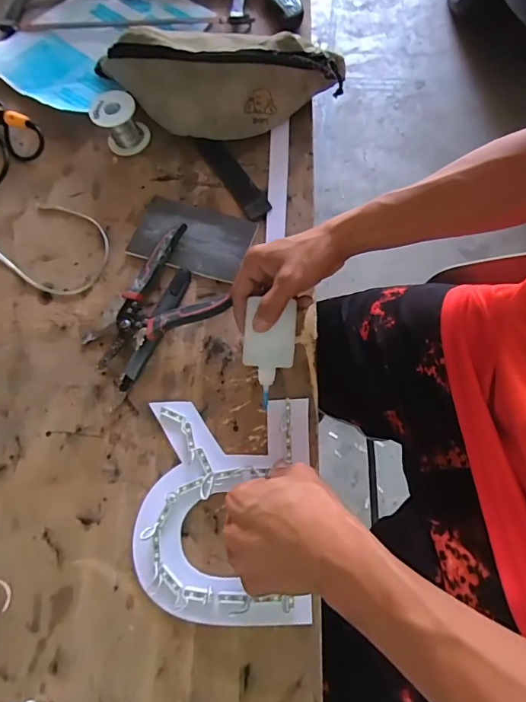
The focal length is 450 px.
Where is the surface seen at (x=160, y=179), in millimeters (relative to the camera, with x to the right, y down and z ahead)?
(-124, -218, 541)

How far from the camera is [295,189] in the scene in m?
0.511

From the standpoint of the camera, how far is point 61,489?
0.469 m

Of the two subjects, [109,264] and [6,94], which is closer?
[109,264]

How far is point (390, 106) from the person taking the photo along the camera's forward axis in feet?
4.716

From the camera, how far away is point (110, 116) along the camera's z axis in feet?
1.668

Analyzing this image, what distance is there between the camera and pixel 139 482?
0.460m

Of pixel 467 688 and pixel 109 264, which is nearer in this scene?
pixel 467 688

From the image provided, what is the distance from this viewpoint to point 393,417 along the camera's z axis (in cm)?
47.6

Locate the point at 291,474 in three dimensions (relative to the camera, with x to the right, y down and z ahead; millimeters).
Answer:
(25, 91, 364)

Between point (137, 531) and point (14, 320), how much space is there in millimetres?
267

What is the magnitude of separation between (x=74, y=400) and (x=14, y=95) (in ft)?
1.424

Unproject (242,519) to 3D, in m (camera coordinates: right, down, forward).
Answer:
(-0.012, 0.116, 0.348)

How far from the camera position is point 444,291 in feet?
1.492

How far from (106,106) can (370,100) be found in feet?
4.092

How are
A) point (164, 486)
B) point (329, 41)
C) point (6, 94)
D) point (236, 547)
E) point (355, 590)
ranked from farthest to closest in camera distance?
point (329, 41) > point (6, 94) > point (164, 486) > point (236, 547) > point (355, 590)

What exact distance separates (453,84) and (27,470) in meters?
1.685

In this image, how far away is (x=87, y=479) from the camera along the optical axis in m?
0.466

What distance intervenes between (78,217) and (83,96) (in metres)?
0.188

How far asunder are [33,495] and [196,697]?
0.223m

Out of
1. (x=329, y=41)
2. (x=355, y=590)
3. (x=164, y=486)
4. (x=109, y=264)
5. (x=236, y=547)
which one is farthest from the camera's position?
(x=329, y=41)

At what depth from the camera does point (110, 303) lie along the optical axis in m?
0.507

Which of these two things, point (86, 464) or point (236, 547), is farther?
point (86, 464)
